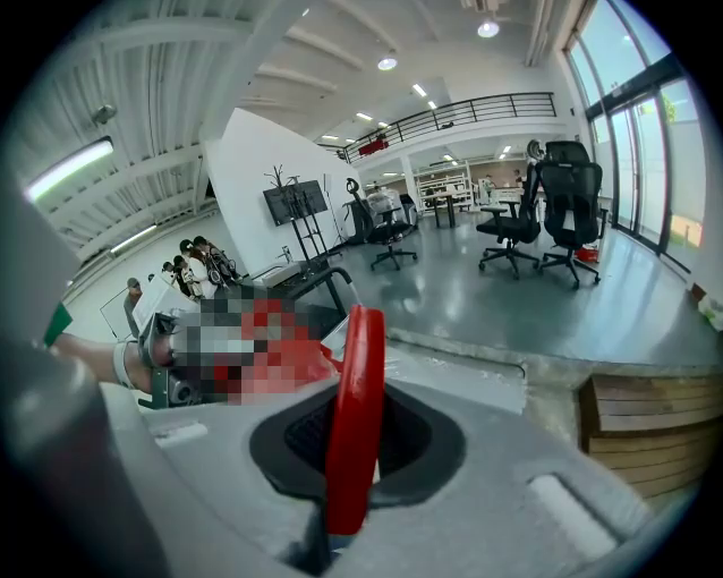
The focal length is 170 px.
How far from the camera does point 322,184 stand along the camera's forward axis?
3496mm

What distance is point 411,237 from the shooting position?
334.2 centimetres

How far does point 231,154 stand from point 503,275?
13.091ft

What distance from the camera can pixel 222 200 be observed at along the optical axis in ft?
5.822

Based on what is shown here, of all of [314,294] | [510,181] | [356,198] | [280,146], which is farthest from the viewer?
[510,181]

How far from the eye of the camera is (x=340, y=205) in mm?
3999

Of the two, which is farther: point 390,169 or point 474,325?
point 390,169

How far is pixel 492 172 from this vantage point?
4.509 m

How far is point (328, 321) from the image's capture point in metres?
1.427

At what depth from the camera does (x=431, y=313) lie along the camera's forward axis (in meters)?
1.230

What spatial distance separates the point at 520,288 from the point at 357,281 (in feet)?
5.588

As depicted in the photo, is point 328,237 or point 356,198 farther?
point 328,237

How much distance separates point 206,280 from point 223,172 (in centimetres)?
158.7

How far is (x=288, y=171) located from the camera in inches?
115.45

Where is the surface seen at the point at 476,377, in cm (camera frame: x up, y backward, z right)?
(-49.8, -78.3, 64.0)

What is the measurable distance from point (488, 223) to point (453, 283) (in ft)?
2.314

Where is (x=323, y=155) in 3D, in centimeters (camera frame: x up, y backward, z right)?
(330.2, -358.1, -95.3)

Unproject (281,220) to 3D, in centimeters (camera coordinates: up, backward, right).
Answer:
(126.2, -287.9, -147.3)

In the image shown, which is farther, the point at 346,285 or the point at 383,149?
the point at 383,149

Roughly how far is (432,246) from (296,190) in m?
2.687

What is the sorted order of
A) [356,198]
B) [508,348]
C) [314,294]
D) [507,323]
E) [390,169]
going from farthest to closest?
[390,169]
[314,294]
[356,198]
[507,323]
[508,348]

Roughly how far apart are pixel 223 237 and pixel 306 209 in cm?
296.0

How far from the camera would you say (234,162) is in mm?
1980
